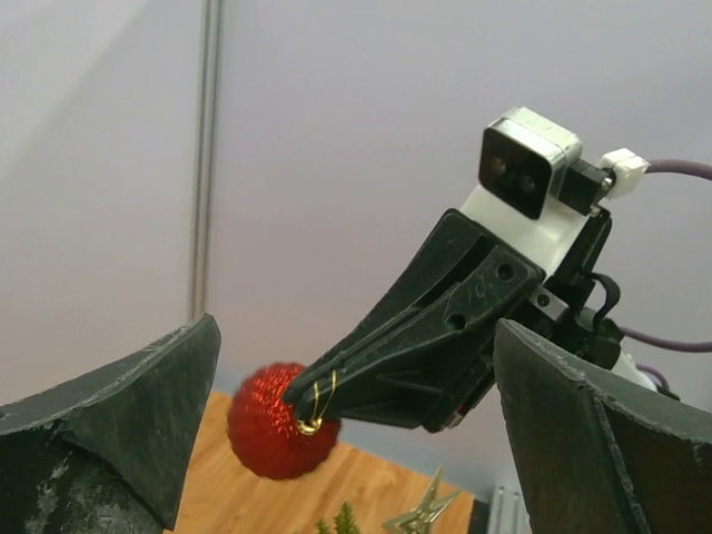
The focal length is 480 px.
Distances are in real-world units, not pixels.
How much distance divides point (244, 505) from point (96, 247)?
512 mm

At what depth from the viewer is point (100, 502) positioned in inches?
3.19

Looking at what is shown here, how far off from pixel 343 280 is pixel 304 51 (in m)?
0.426

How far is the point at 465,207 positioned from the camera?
0.254 meters

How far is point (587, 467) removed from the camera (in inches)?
3.51

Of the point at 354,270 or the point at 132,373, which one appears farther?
the point at 354,270

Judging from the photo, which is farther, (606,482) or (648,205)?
(648,205)

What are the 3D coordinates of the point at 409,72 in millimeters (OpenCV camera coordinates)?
(89, -318, 788)

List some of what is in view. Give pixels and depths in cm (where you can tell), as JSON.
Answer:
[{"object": "pale star ornament", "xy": [423, 513]}, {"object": "ball", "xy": [279, 421], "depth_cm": 19.8}]

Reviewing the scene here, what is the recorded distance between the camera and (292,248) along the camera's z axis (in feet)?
3.201

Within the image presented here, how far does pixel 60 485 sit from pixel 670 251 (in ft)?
2.702

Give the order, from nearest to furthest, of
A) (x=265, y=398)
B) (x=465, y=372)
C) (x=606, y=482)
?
(x=606, y=482), (x=265, y=398), (x=465, y=372)

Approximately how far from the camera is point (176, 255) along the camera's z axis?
3.290 ft

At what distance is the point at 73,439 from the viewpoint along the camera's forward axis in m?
0.073

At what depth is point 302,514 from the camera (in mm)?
836

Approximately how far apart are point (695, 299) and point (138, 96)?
0.943 meters

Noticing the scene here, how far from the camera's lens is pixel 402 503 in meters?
0.891

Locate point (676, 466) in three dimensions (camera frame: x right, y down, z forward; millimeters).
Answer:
(44, 27, 65)
